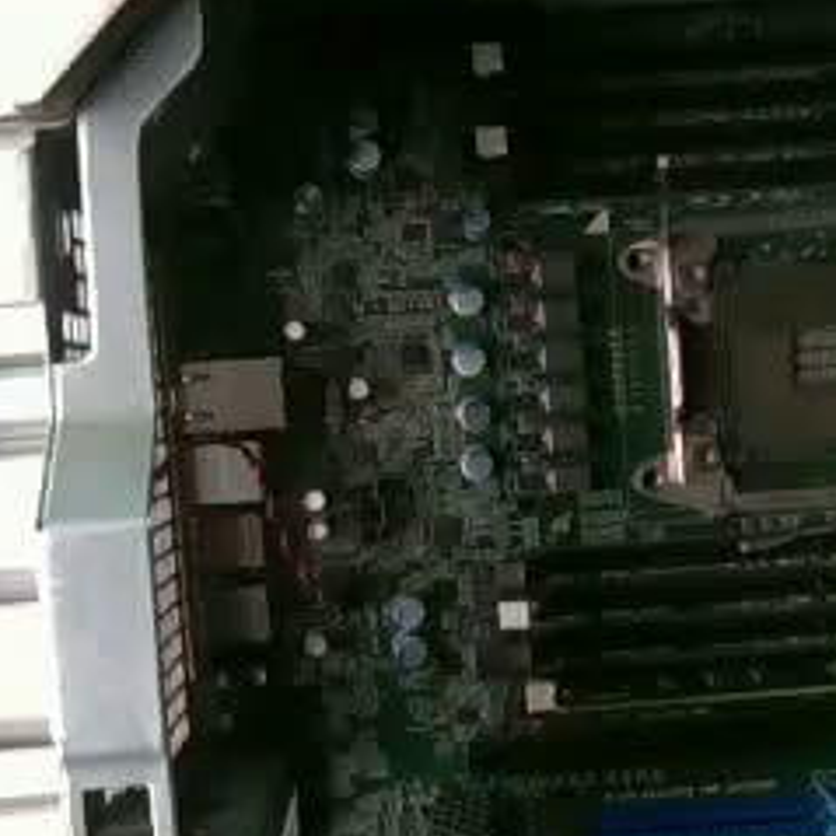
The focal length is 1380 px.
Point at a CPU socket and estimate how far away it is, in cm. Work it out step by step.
Position in the image: (827, 334)
Opposite edges: (802, 213), (825, 503)
Apparent size = √((825 - 802)² + (503 - 213)²) = 291 px
Actual size ≈ 7.4 cm
Distance from the camera = focal length × actual size / apparent size = 1380 × 7.4 / 291 = 35.1 cm
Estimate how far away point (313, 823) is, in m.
0.35
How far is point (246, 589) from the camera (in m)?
0.34
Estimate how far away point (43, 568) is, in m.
0.20
